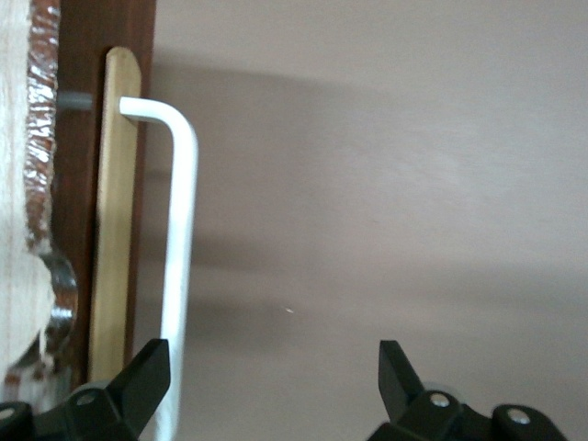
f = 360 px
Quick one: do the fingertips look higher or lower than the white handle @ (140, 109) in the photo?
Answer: lower
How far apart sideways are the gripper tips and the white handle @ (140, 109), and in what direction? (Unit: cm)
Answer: 5.1 left
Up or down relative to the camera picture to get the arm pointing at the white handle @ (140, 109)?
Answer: up
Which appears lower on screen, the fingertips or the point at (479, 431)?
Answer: the point at (479, 431)
